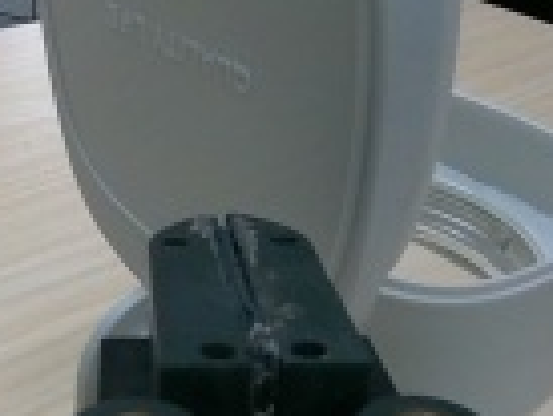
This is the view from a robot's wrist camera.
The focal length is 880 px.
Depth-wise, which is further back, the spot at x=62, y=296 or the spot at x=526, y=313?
spot at x=62, y=296
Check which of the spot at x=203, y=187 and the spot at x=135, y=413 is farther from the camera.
spot at x=203, y=187
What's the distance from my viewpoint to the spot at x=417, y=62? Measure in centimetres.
9.6
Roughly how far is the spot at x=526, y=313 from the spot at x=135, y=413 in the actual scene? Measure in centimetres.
9.4
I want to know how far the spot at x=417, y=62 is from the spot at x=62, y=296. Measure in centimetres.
22.2
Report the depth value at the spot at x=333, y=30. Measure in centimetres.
9.8
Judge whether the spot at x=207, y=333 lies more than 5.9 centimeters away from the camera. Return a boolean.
true
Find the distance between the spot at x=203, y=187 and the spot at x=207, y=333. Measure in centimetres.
3.4
